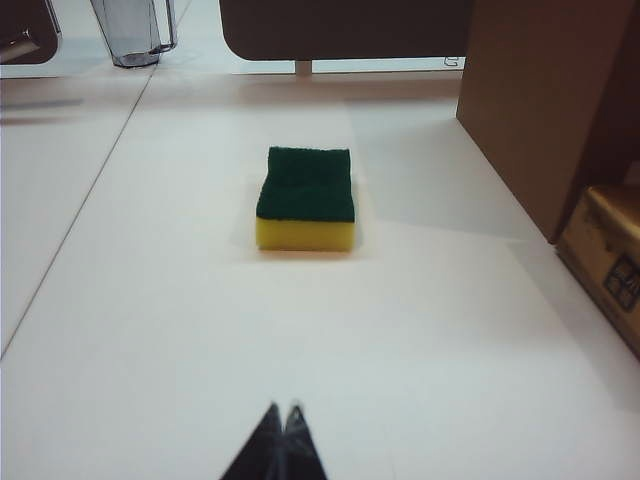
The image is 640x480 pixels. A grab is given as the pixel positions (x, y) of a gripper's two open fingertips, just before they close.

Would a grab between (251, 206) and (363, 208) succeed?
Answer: Yes

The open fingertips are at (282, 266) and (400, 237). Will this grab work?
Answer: No

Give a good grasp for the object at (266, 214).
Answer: [[252, 203], [363, 205]]

